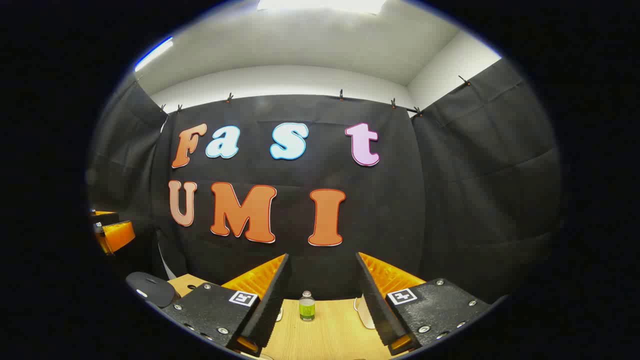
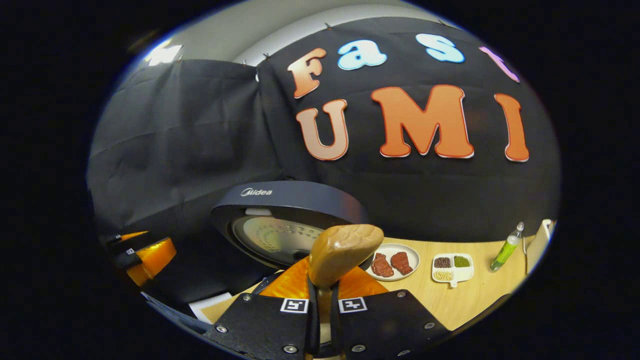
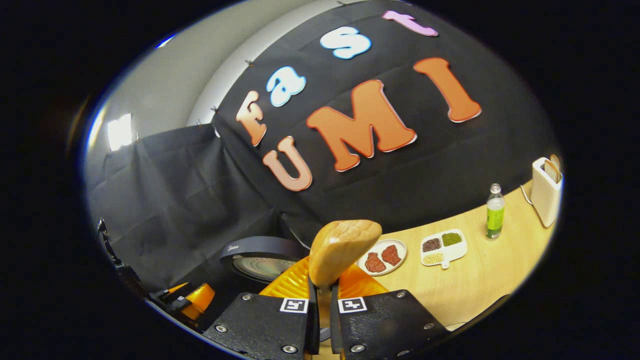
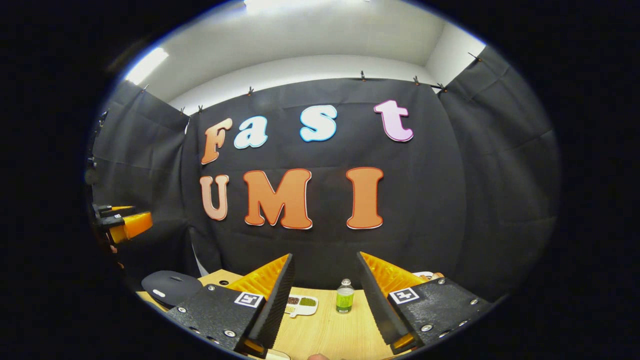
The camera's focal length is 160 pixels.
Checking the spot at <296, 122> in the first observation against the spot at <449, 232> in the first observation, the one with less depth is the spot at <449, 232> in the first observation.
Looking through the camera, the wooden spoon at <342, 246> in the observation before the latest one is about 78 mm away.
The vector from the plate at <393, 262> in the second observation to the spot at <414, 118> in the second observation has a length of 570 mm.
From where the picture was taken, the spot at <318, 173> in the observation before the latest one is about 719 mm away.
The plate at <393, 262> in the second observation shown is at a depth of 449 mm.
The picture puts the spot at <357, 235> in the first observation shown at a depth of 727 mm.
